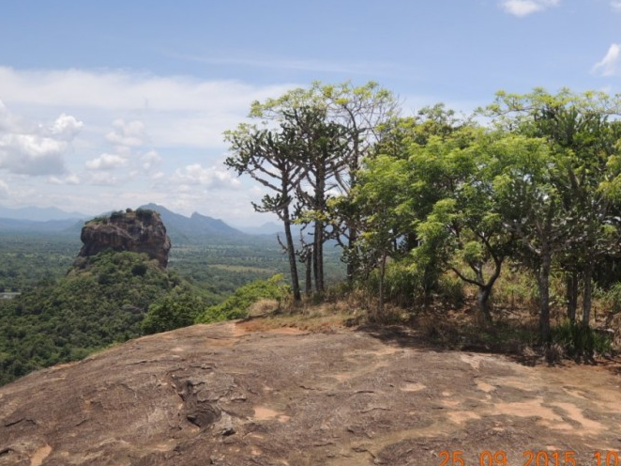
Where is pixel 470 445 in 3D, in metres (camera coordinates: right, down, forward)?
(2.23, 2.96, 6.78)

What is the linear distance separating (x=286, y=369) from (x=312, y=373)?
1.85 feet

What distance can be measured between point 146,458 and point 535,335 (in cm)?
1069

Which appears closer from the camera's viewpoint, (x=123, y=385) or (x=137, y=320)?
(x=123, y=385)

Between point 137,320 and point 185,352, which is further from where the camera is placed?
point 137,320

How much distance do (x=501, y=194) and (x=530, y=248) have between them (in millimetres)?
1813

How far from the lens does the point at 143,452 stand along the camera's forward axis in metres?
7.25

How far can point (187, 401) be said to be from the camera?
8870mm

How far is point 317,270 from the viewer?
22449 millimetres

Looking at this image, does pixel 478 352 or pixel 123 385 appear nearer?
pixel 123 385

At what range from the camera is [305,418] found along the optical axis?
8.00 m

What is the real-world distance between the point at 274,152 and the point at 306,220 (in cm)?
348

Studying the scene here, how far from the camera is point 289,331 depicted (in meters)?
15.4

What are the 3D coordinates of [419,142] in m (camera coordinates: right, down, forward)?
(4.59, -3.79, 20.63)

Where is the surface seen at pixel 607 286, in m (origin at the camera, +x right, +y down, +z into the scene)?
(9.86, 1.76, 16.15)

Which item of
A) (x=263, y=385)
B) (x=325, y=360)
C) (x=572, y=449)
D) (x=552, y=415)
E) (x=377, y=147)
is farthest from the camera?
(x=377, y=147)

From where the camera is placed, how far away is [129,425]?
26.7ft

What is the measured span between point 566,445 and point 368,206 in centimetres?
1142

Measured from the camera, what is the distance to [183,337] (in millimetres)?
14603

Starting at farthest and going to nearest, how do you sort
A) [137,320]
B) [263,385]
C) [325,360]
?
[137,320] → [325,360] → [263,385]

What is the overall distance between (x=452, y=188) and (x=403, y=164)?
5.17 ft

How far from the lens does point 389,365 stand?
1076 cm

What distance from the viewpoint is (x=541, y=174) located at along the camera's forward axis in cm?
1251
